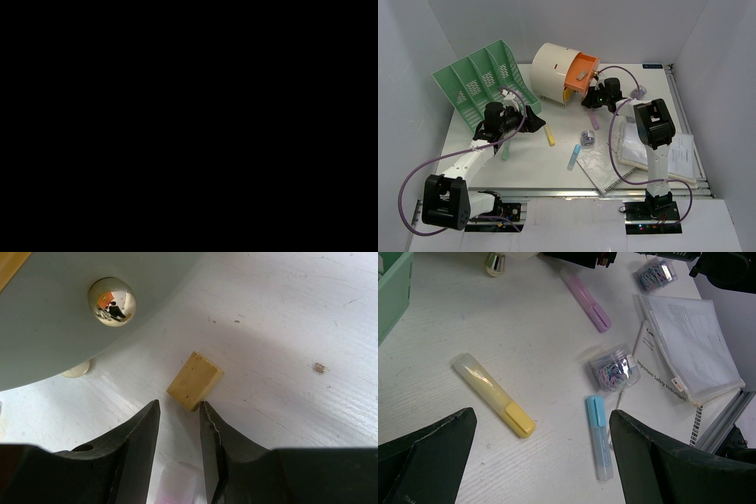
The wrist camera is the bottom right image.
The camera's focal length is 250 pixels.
Q: Along the approach vector, what's the offset from the TCP to the blue highlighter near 599,436?
A: approximately 8.3 cm
Q: Give me the depth of the yellow highlighter near 492,394.
A: approximately 27.4 cm
Q: Check: the blue highlighter near 599,436 lies to the left of the end effector? (yes/no)
A: no
